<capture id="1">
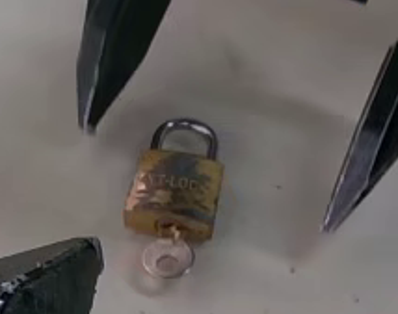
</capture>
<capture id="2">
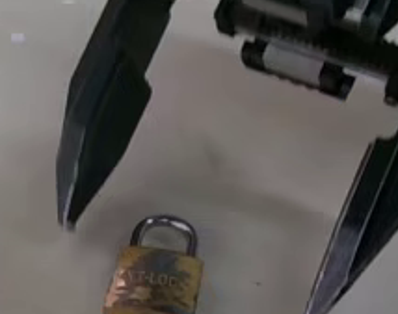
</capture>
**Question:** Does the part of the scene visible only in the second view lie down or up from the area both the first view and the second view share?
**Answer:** Up

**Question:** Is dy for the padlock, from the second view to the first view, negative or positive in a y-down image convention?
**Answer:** Negative

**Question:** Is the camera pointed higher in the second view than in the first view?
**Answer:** Yes

